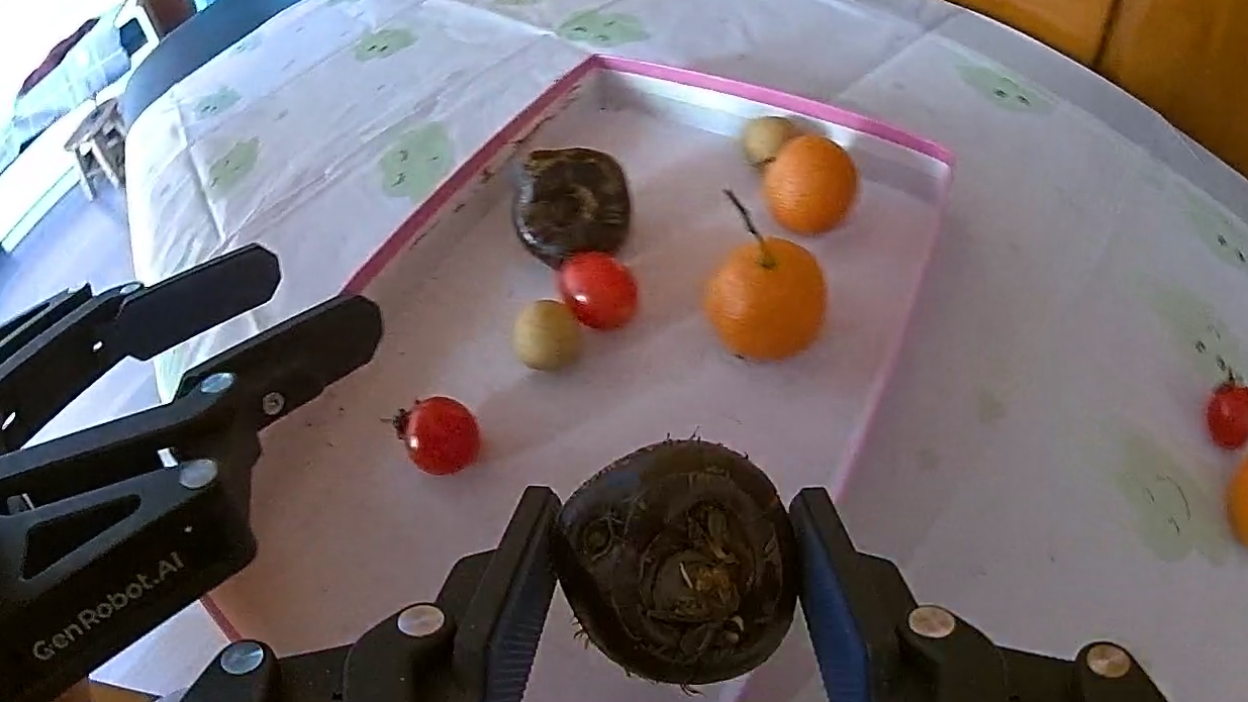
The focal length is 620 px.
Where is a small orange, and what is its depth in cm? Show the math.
Pixel: (807, 185)
Opposite edges: (776, 158), (846, 213)
Size in pixels = sqrt((846 - 776)**2 + (213 - 158)**2) = 89 px
Actual size ~ 3.5 cm
Depth = focal length * actual size / size in pixels = 620 * 3.5 / 89 = 24.4 cm
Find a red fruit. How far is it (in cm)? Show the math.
Pixel: (594, 285)
Opposite edges: (574, 255), (623, 323)
Size in pixels = sqrt((623 - 574)**2 + (323 - 255)**2) = 84 px
Actual size ~ 3.0 cm
Depth = focal length * actual size / size in pixels = 620 * 3.0 / 84 = 22.1 cm
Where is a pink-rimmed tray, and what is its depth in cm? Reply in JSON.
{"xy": [359, 536], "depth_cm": 18.6}
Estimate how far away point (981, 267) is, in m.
0.24
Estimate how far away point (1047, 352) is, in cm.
21.9
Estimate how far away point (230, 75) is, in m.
0.43
